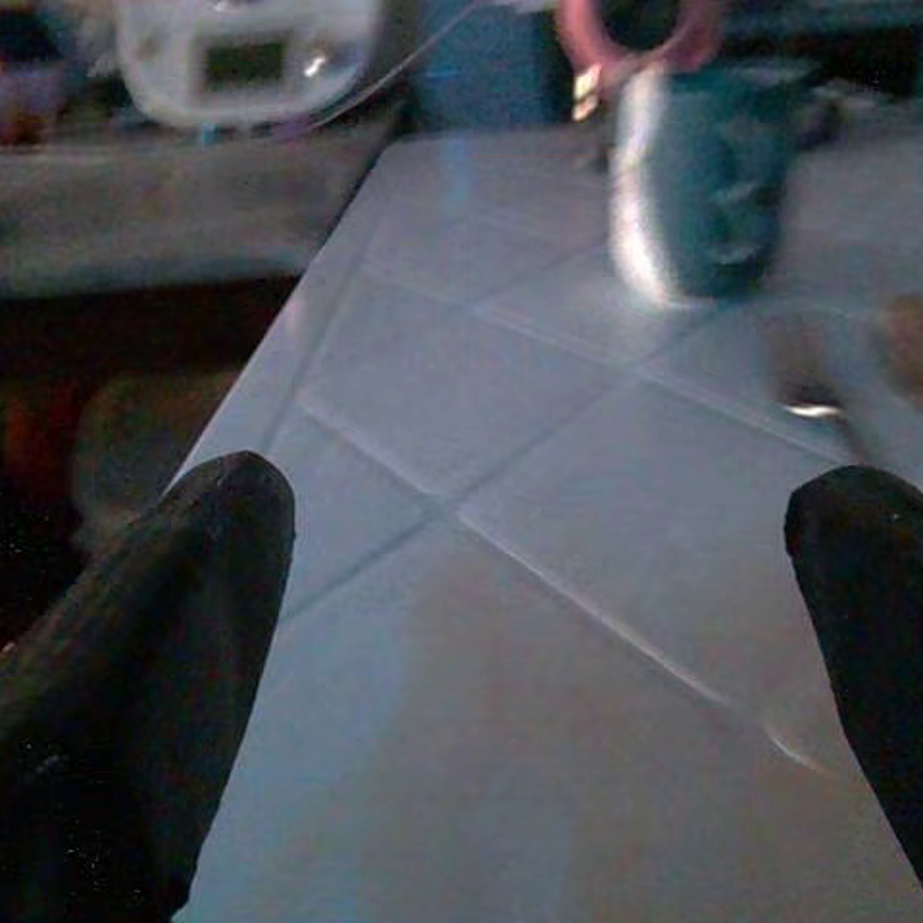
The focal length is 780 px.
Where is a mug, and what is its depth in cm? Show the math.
Pixel: (702, 154)
Opposite edges: (611, 167), (783, 187)
Size in pixels = sqrt((783 - 611)**2 + (187 - 167)**2) = 173 px
True size ~ 7.3 cm
Distance = focal length * true size / size in pixels = 780 * 7.3 / 173 = 32.9 cm
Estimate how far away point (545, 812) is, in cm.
14.5
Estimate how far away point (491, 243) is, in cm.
45.7
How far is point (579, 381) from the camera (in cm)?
29.7
